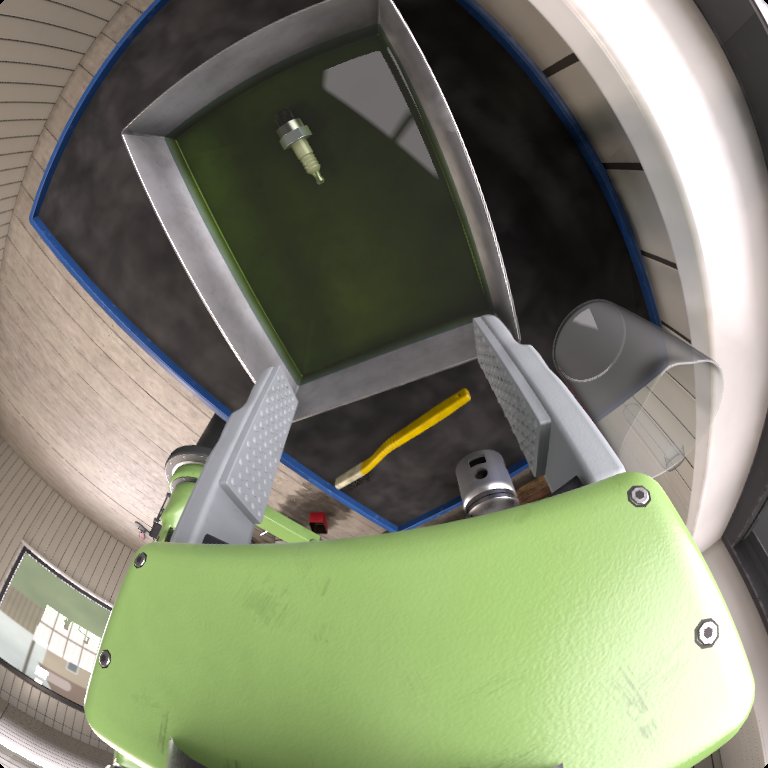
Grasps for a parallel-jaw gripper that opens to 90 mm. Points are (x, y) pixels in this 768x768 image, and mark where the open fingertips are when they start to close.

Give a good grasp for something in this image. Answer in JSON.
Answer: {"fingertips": [[382, 432], [402, 446]]}

